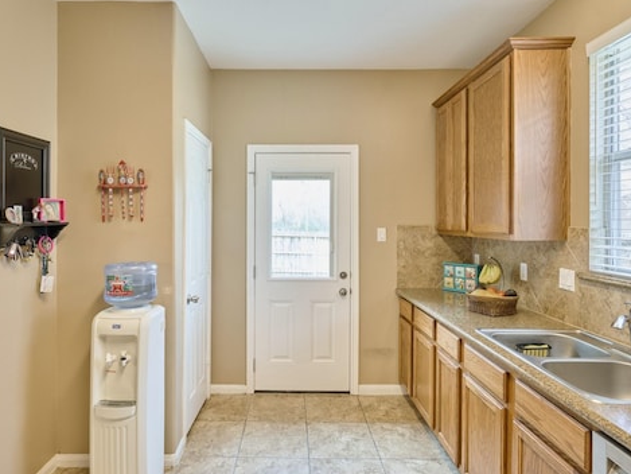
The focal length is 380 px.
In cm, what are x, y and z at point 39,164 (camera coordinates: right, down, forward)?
(-152, -40, 197)

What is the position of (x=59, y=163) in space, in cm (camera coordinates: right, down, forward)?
(-151, -43, 212)

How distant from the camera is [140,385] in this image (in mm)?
1916

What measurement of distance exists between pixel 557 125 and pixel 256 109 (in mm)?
2133

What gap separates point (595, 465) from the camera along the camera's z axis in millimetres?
1243

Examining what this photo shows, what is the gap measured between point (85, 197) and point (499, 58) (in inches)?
99.7

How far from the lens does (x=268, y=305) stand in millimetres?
3241

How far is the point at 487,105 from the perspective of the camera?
2.40m

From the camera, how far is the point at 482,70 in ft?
7.96

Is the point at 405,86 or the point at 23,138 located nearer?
the point at 23,138

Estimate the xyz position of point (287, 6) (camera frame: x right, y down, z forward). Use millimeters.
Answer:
(-174, -1382, 2217)

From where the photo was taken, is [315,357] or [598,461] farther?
[315,357]

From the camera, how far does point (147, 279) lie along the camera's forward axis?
210cm

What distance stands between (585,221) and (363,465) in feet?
6.05

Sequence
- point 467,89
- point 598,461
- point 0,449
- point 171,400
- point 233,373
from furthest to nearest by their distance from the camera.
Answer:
point 233,373 > point 467,89 > point 171,400 > point 0,449 > point 598,461

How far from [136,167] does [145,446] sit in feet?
4.94

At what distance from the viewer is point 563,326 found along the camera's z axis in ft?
7.14

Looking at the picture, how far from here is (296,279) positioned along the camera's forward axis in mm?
3241

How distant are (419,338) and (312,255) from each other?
3.44 ft

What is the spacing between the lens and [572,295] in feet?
7.13

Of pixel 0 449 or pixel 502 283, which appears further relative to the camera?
pixel 502 283

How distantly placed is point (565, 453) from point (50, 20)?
10.3 ft

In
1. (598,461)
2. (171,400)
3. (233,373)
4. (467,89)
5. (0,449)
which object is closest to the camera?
(598,461)
